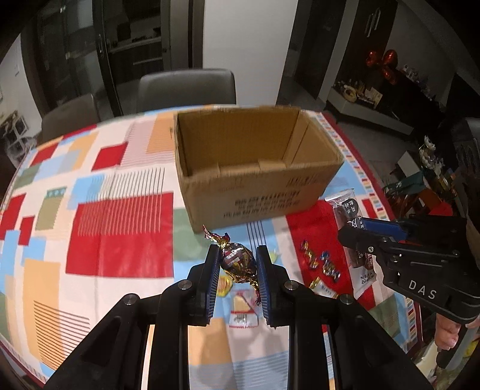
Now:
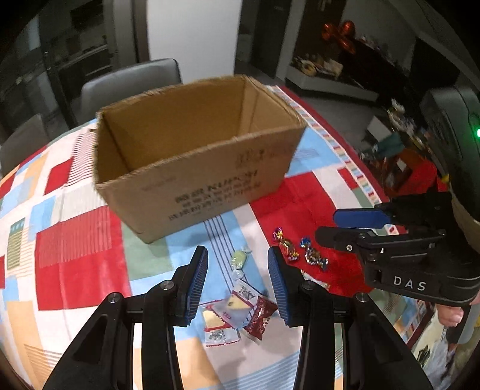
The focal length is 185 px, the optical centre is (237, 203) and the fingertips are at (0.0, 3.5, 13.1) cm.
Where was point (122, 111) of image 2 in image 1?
[195, 118]
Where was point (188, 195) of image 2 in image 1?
[246, 200]
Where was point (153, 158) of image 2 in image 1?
[212, 161]
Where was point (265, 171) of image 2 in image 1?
[305, 192]
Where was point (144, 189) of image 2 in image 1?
[218, 189]
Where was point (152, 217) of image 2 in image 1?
[212, 212]
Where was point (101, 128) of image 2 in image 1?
[177, 130]
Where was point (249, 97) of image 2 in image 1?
[299, 127]
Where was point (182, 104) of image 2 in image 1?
[245, 123]
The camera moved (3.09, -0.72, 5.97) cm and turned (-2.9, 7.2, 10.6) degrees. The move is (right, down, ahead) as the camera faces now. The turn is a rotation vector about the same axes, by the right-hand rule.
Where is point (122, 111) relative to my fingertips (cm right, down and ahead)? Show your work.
Match in image 1: (195, 118)
Lens distortion: too large to triangulate
Estimated depth ≈ 19.4 cm
Right of the camera ≈ -15.8 cm
Down from the camera ≈ -12.8 cm
From the fingertips = (right, down, depth) - fingertips = (-15.8, -12.8, 19.4) - (0.0, 3.5, 13.1) = (-15.8, -16.3, 6.3) cm
Would closing now pinch that exact spot? no
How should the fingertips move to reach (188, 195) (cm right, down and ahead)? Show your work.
Match in image 1: (246, 200)
Lens distortion: small
Corrected for the turn = (246, 200) rotated by (2.9, -7.2, -10.6) degrees = (221, 191)
Disparity in x = 221 - 188 = 33 px
Pixels from centre = 221 - 237 = -16 px
Depth = (focal length * move right - pixels from centre * move ahead) / disparity = (185 * 3.09 - (-16) * 5.97) / 33 = (571.65 - (-95.52)) / 33 = 667.17 / 33 = 20.2 cm
Right of the camera ≈ -5.5 cm
Down from the camera ≈ -0.9 cm
From the fingertips = (right, down, depth) - fingertips = (-5.5, -0.9, 20.2) - (0.0, 3.5, 13.1) = (-5.5, -4.4, 7.1) cm
Would closing now pinch that exact spot? no
